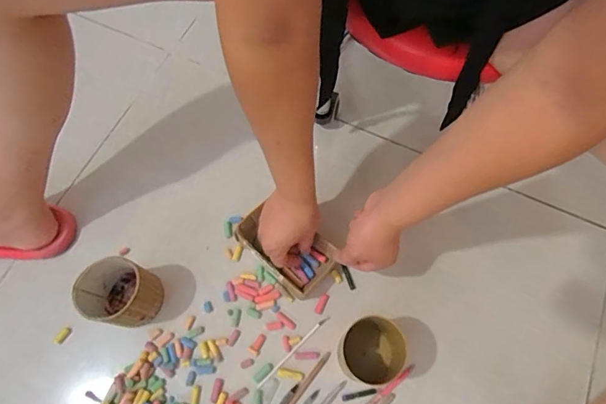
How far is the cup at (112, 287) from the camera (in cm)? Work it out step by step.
Edge pixels: (71, 292), (164, 291)
True span parallel to the image plane ≈ 12.2 cm
Span in the image = √((164 - 71)² + (292 - 291)²) = 93 px
Focal length ≈ 450 px
Depth = focal length × true span / span in the image = 450 × 12.2 / 93 = 59.0 cm
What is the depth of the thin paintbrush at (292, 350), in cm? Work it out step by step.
Edge pixels: (325, 318), (256, 389)
True span parallel to the image plane ≈ 13.6 cm
Span in the image = √((325 - 256)² + (389 - 318)²) = 99 px
Depth = focal length × true span / span in the image = 450 × 13.6 / 99 = 61.8 cm
